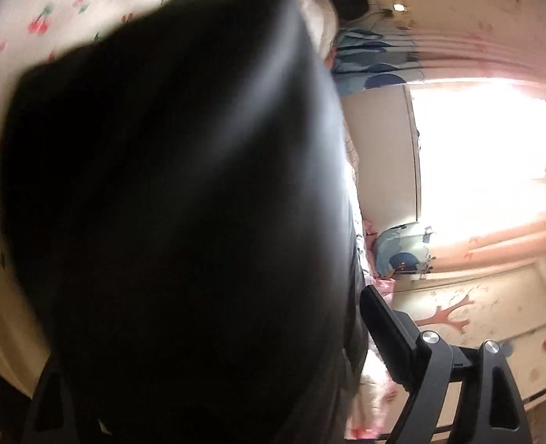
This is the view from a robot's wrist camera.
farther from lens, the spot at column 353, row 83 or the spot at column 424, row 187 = The spot at column 424, row 187.
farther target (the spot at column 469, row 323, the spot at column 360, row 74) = The spot at column 469, row 323.
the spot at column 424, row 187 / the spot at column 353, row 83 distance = 79.7 centimeters.
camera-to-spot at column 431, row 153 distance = 115.1 centimeters.
